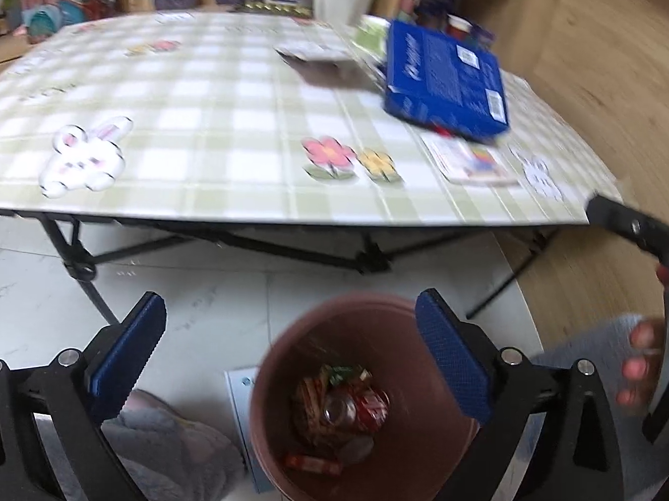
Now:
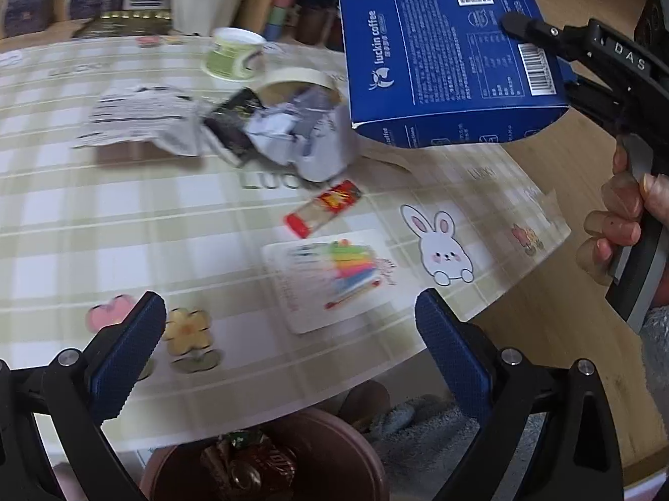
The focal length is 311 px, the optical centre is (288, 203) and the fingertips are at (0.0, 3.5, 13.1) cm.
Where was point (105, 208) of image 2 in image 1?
[308, 97]
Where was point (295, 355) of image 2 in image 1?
[450, 193]
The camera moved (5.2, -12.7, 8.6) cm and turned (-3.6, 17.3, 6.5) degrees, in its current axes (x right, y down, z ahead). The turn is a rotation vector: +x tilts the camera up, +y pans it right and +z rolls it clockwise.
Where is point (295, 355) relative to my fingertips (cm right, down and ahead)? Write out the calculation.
Match in image 1: (450, 193)
Lens distortion: too large to triangulate
Estimated depth ≈ 17.1 cm
Right of the camera ≈ 0.4 cm
Down from the camera ≈ 9.2 cm
Offset = (right, down, depth) - fingertips = (0.4, 9.2, 17.1) - (0.0, 3.5, 13.1) = (0.4, 5.7, 4.0) cm
Between the fingers? no
